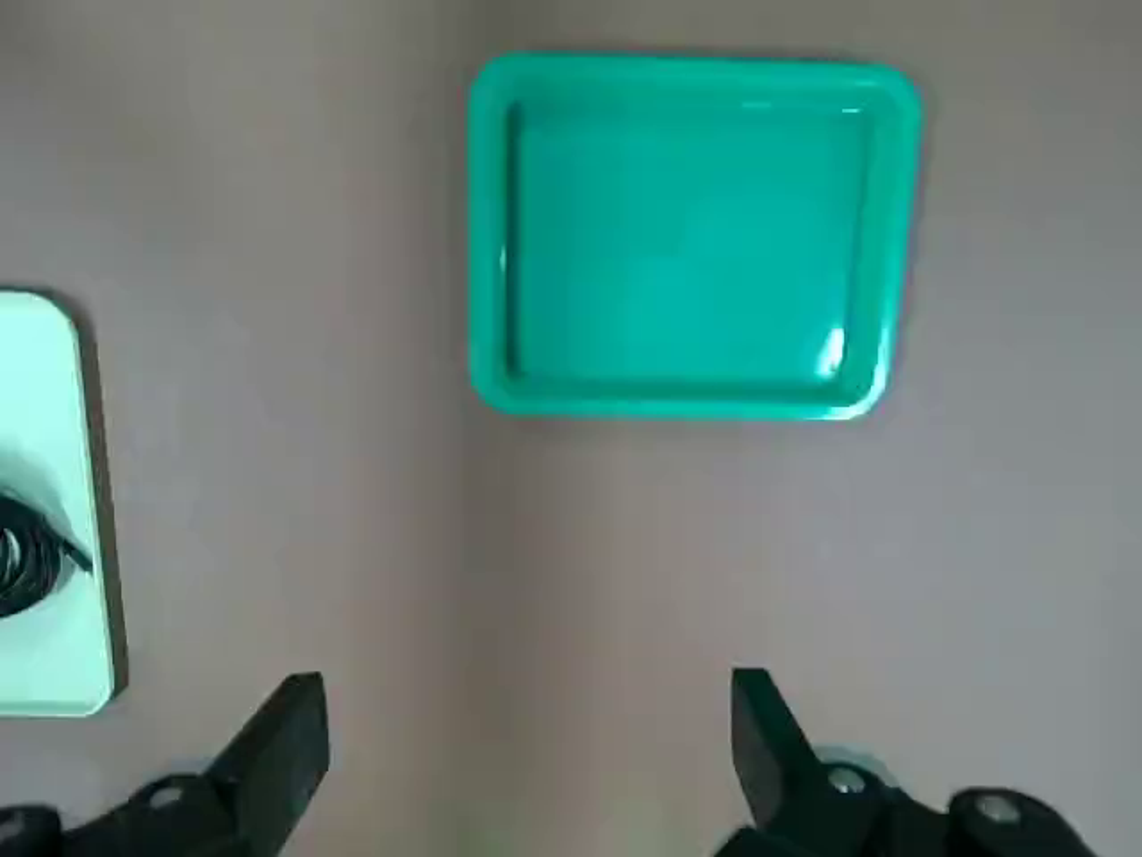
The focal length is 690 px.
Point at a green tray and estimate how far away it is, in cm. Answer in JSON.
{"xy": [687, 224], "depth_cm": 54.5}
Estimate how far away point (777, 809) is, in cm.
10.3
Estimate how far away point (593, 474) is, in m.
0.591
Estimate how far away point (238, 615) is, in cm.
61.8
